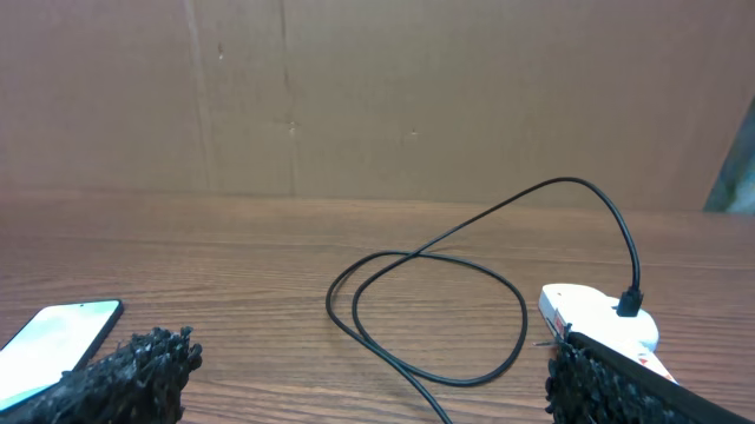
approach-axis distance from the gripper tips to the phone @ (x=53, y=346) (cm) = 17.3
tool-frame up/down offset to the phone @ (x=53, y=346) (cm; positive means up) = -17.0
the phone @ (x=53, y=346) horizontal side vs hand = left
